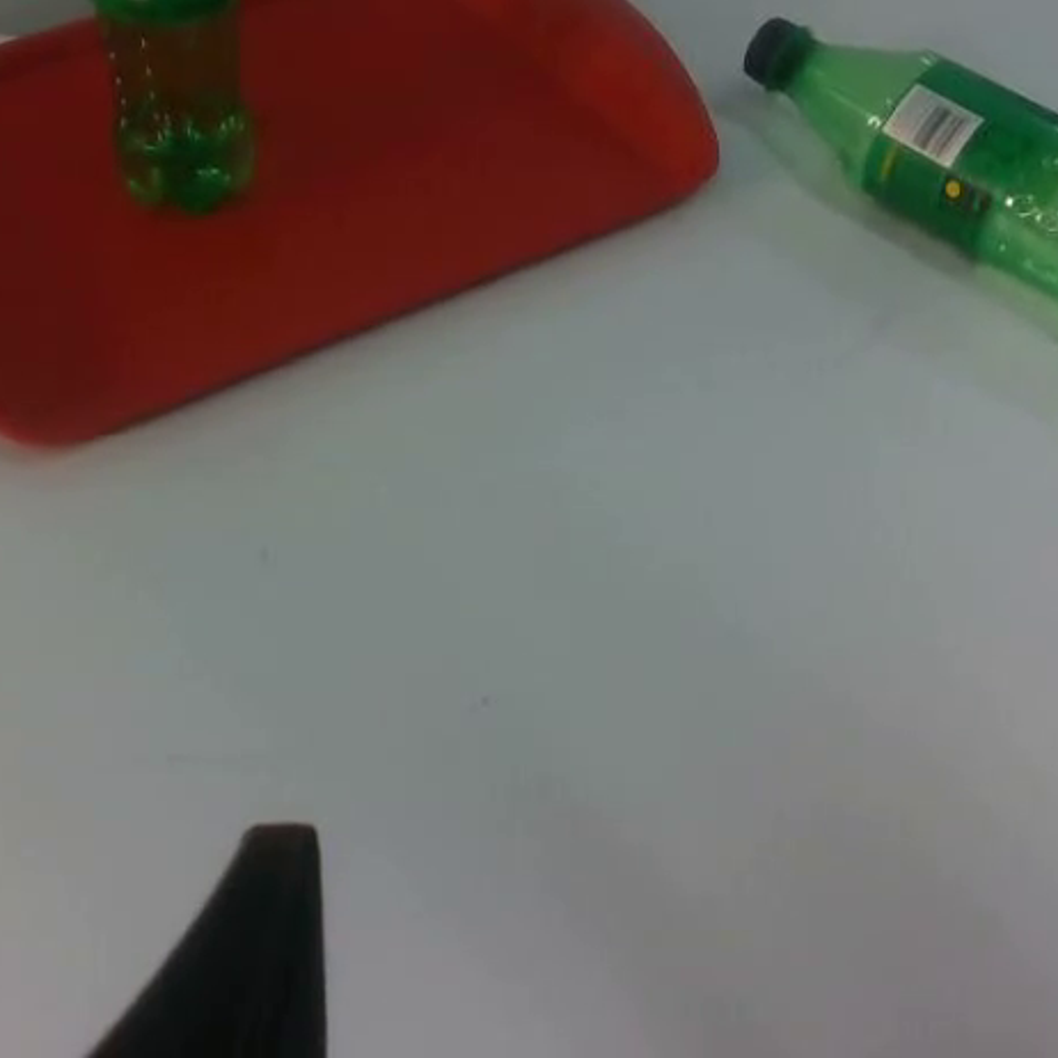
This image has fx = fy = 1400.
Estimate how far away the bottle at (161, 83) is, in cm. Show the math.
Actual span ≈ 5.0 cm
Edge pixels: (115, 88), (238, 77)
Apparent span = √((238 − 115)² + (88 − 77)²) = 123 px
Distance from the camera = focal length × actual span / apparent span = 1400 × 5.0 / 123 = 56.9 cm
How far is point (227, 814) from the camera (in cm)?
43.0
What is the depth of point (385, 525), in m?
0.51
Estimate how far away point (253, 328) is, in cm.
56.6
